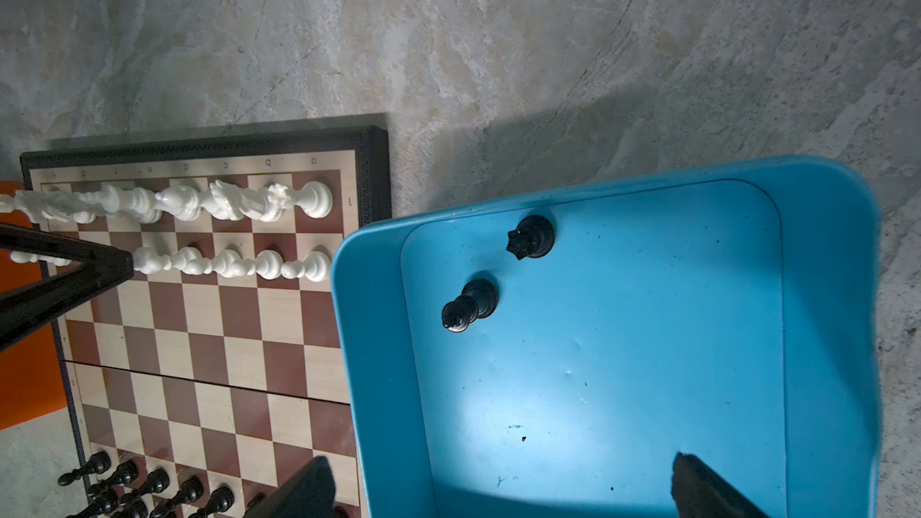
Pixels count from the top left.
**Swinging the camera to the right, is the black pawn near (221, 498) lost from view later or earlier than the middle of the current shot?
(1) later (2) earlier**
(2) earlier

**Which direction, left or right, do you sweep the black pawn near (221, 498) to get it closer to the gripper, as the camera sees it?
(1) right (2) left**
(1) right

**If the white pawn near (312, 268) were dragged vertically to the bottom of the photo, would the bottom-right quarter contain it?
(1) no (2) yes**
(1) no

